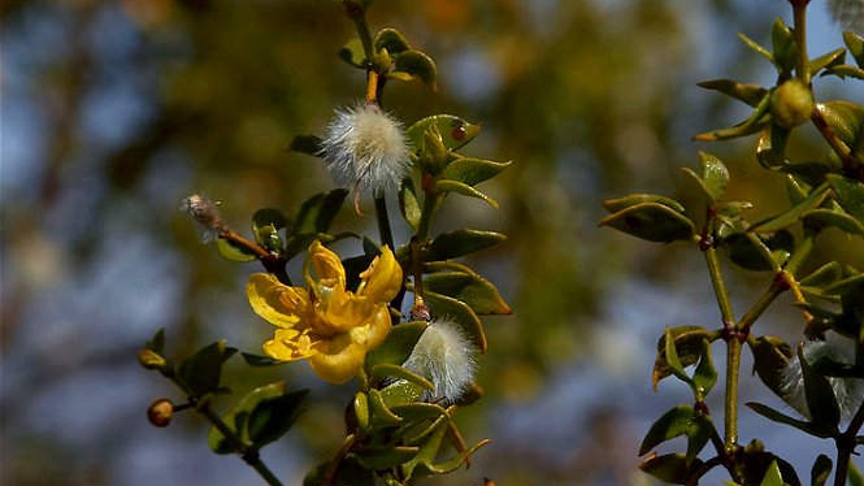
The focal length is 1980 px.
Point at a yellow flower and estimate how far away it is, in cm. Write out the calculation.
Pixel: (328, 312)
Edge pixels: (269, 322), (398, 293)
Size in pixels = sqrt((398 - 269)^2 + (322 - 293)^2) = 132 px
Physical size: about 1.3 cm
Distance from the camera = focal length * physical size / size in pixels = 1980 * 1.3 / 132 = 19.5 cm
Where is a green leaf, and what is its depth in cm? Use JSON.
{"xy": [652, 224], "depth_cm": 20.2}
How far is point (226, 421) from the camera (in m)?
0.215
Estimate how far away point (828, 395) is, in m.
0.198
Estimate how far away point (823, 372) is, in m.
0.197
